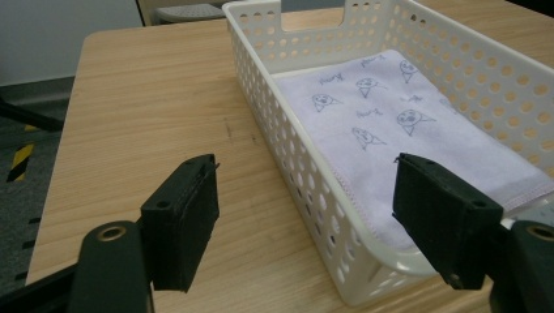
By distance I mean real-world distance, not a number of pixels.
### How far would I have to move to get from point 26,148 to point 179,20 in a straight line? A rough figure will do. Tell me briefly.
Estimated: 1104 millimeters.

### Estimate the distance that separates point 126,47 and point 269,291. A rough figure will do. Tell me briefly.
About 380 millimeters apart.

### need distance point 261,129 to point 60,167
A rough figure will do. Tell me briefly.
Around 174 millimeters, point to point.

### What is the distance between the camera and point 126,47? A rough figure will do. Tell me briefly.
Maybe 391 millimeters.

### distance camera point 261,129
A rough figure will do. Tell me briefly.
264 millimeters, roughly.

### Report the depth value at point 269,291. A rough figure will do. Tell me briefly.
Roughly 173 millimeters from the viewpoint.

### Can you tell me which is farther away, point 26,148 or point 179,20? Answer in a sentence.
Point 179,20 is deeper.

